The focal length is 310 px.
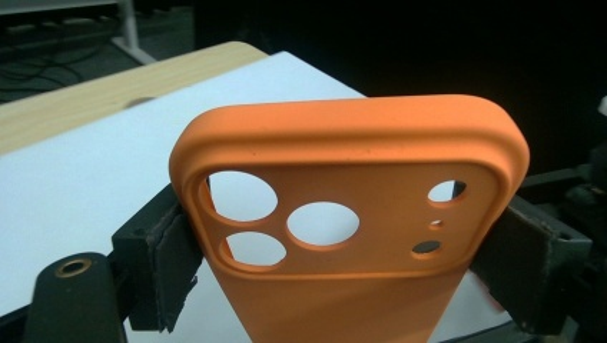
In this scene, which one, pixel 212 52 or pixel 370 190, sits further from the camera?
pixel 212 52

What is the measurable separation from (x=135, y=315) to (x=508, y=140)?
0.086 meters

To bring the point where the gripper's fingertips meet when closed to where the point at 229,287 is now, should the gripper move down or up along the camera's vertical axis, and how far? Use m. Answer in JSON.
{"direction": "down", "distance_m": 0.028}

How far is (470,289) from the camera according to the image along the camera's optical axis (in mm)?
275

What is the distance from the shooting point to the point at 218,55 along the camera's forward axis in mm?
507

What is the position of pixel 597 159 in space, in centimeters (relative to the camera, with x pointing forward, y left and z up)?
(15.3, -14.7, 0.6)

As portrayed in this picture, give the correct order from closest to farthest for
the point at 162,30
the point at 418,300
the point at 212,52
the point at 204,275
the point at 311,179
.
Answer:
the point at 311,179, the point at 418,300, the point at 204,275, the point at 212,52, the point at 162,30

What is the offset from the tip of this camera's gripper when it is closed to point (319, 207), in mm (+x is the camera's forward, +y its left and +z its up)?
(187, -7, -29)

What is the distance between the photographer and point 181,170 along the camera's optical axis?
6.6 centimetres

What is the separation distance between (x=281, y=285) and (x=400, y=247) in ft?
0.116

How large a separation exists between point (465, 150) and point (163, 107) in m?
0.349

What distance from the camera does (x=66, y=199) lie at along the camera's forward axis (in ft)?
0.793

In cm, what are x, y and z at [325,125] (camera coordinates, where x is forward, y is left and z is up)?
(6.0, -0.5, 0.9)

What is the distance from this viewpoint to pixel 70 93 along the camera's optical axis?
0.358 m

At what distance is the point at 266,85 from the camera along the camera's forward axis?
1.425 ft

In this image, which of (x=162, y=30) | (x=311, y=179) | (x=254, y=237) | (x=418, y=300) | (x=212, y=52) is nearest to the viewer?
(x=311, y=179)

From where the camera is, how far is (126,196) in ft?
0.842

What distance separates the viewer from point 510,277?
70 millimetres

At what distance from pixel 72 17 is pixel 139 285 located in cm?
215.6

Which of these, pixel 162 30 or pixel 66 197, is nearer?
pixel 66 197

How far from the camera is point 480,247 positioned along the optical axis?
0.267 feet

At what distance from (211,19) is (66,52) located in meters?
0.743

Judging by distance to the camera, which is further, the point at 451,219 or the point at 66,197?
the point at 66,197

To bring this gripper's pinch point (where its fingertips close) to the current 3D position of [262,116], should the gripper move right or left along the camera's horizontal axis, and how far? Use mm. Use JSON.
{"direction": "left", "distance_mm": 19}

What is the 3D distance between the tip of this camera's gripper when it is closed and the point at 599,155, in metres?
0.146

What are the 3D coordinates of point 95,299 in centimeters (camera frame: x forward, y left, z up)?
(5.3, 3.6, -2.2)
